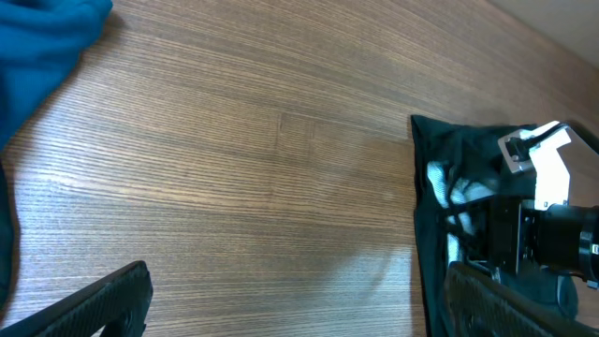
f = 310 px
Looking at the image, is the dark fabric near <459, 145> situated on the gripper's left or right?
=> right
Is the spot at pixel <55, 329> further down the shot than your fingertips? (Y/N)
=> Y.
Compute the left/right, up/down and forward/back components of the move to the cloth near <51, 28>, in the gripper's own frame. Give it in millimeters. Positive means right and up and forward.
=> -159, 68, 142
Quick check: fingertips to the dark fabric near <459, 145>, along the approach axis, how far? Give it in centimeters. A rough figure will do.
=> 29
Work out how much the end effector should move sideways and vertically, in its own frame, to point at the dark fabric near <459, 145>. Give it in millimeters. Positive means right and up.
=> 206, -72
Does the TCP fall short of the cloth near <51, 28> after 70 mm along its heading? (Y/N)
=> Y.
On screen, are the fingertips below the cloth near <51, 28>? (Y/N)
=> Y.
